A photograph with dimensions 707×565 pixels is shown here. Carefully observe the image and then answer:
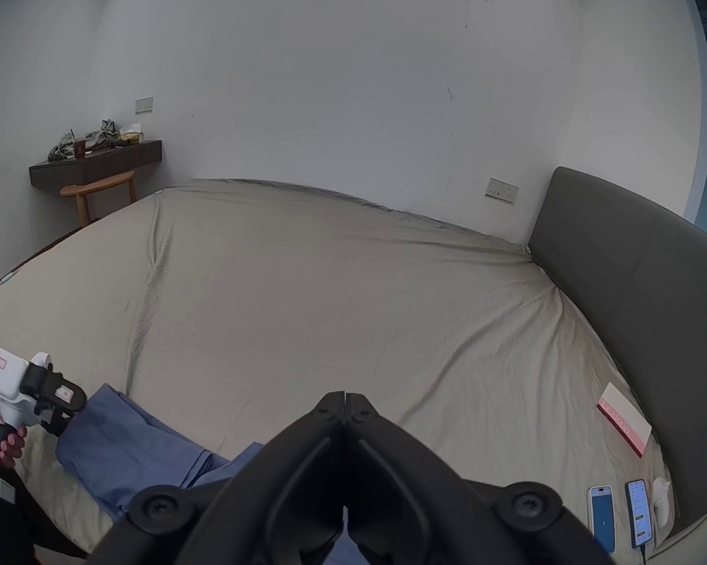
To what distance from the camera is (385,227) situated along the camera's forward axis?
1084mm

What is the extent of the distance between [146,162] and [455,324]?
71.19 inches

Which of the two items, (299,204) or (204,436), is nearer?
(204,436)

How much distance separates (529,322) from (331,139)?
116.8 cm

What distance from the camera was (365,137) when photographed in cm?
119.3

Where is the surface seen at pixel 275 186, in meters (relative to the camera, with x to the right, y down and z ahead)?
(-0.418, -0.520, 1.343)

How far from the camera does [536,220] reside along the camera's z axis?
1.271 m

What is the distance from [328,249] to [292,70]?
997mm

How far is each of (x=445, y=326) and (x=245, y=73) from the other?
148.7 cm

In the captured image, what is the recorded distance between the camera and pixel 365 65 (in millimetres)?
1000

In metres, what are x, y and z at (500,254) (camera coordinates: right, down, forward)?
(0.680, -0.128, 1.119)

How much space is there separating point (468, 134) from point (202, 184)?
1411 millimetres

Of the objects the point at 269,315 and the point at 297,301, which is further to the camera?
the point at 297,301

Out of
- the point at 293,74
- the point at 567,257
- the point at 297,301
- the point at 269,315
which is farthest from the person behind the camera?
the point at 293,74

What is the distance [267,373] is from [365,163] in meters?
1.151

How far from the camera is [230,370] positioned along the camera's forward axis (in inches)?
15.72

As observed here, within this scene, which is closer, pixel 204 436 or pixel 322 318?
pixel 204 436

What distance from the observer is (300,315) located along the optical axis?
549 millimetres

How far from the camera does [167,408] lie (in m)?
0.309

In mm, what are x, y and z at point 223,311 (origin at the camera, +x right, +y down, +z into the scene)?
(-269, 60, 512)

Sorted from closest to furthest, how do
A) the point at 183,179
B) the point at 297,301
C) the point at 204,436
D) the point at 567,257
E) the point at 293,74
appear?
the point at 204,436
the point at 297,301
the point at 567,257
the point at 293,74
the point at 183,179

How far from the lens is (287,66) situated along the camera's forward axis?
1023 millimetres

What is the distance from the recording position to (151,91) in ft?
3.526
